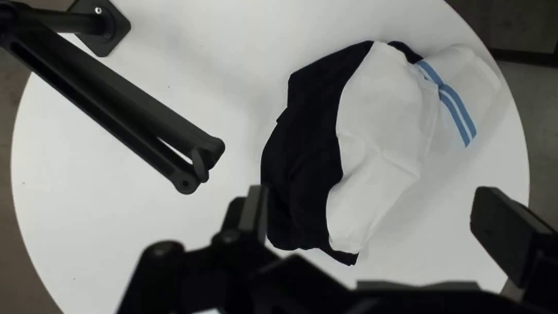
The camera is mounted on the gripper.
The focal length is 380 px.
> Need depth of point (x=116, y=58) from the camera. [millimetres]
~625 mm
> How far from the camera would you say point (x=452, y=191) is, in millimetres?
~629 mm
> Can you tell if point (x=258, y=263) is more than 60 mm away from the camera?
yes
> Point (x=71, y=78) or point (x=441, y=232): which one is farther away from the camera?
point (x=441, y=232)
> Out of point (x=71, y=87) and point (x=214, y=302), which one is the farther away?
point (x=71, y=87)
